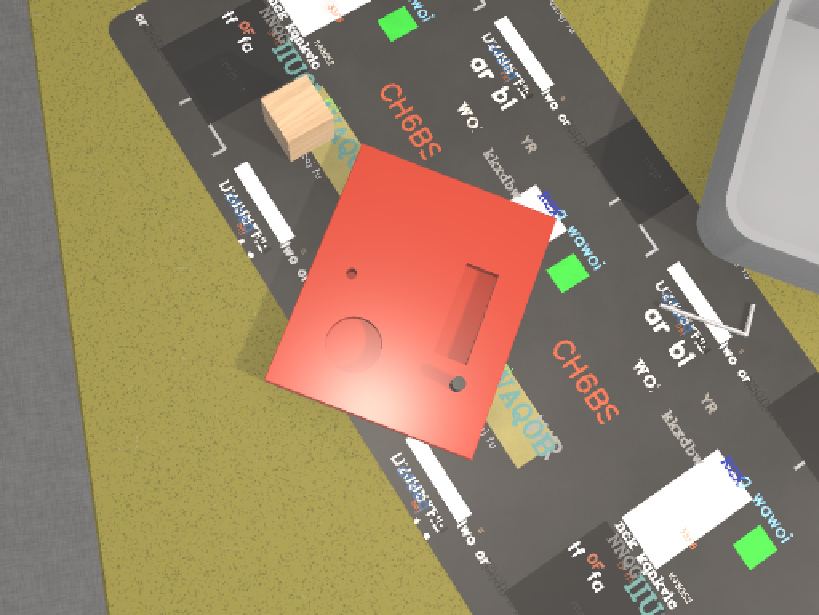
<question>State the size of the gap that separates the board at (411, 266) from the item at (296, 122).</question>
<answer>19mm.</answer>
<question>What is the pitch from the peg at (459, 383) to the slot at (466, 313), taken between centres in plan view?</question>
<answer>44mm.</answer>
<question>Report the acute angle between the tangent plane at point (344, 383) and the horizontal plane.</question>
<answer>0°.</answer>
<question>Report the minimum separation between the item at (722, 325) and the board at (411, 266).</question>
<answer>81mm.</answer>
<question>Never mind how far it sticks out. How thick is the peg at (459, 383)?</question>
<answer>8mm.</answer>
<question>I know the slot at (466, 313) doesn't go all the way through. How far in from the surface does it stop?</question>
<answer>7mm.</answer>
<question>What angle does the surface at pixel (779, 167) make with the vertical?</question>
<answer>90°.</answer>
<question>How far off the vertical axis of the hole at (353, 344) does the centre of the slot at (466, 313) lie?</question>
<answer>71mm.</answer>
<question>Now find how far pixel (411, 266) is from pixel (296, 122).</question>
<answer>111mm.</answer>
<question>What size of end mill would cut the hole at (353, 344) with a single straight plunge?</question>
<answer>34mm.</answer>
